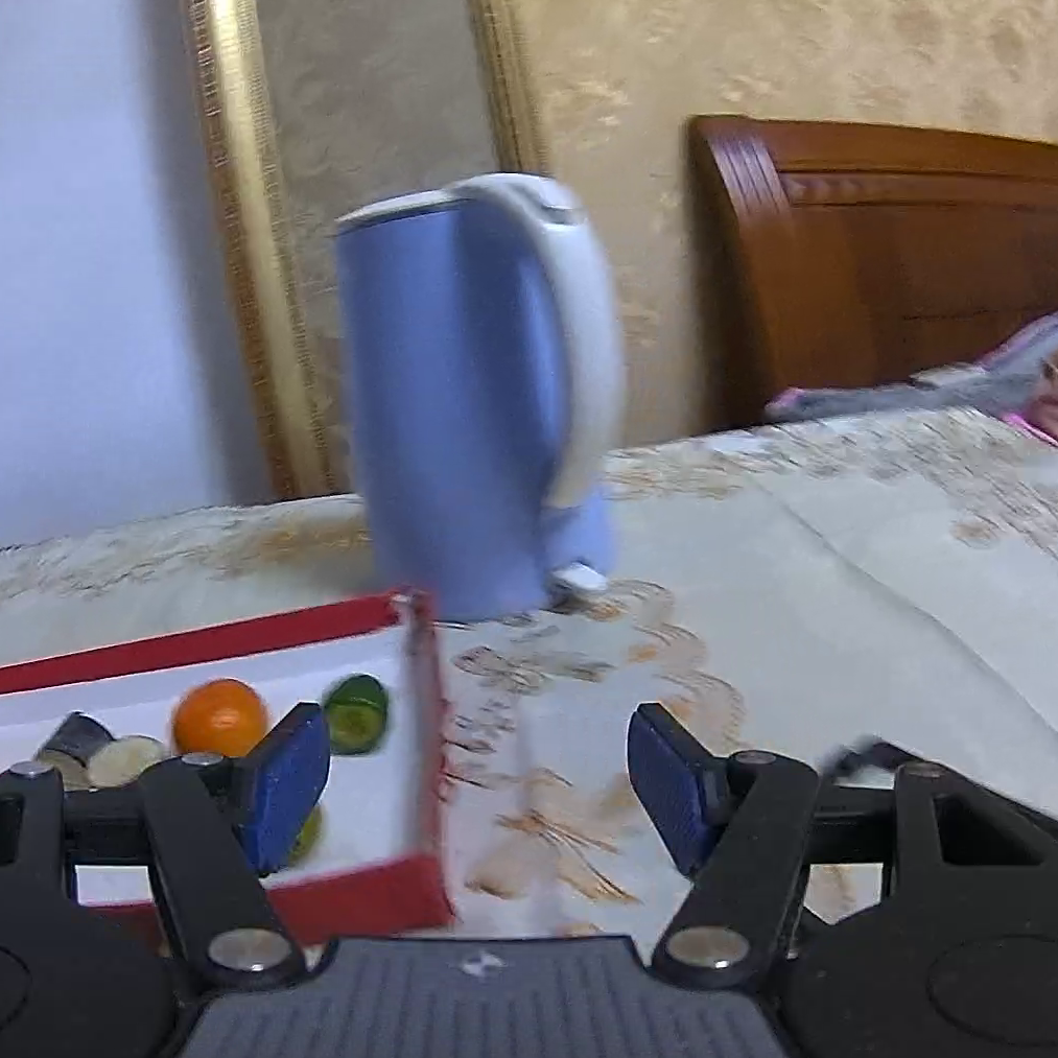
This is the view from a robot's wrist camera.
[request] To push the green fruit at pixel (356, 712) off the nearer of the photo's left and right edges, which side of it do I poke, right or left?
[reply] Right
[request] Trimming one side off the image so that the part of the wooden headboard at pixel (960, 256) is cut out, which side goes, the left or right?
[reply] Right
